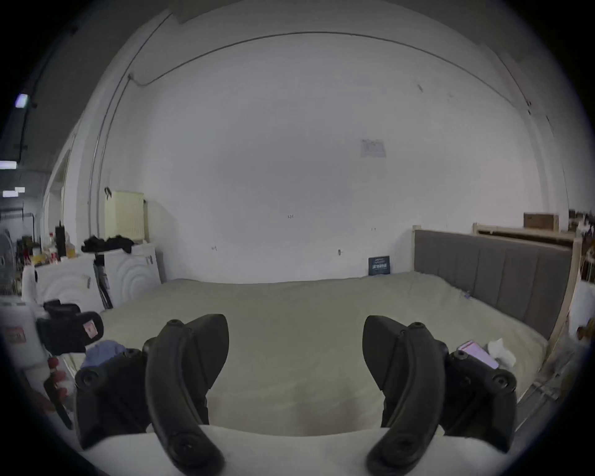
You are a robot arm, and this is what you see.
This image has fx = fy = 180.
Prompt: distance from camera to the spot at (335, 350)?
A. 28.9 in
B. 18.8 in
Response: B

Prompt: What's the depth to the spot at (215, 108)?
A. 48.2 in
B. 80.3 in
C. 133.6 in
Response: A

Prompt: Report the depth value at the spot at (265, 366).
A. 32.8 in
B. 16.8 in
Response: B

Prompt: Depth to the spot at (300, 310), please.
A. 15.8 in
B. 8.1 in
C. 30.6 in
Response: C

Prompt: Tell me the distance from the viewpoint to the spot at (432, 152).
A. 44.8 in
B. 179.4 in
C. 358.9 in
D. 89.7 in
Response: A

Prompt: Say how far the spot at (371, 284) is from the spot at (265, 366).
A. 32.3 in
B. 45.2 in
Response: A

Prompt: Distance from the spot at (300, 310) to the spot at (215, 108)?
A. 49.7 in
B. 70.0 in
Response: B

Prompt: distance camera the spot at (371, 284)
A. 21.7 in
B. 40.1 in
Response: B

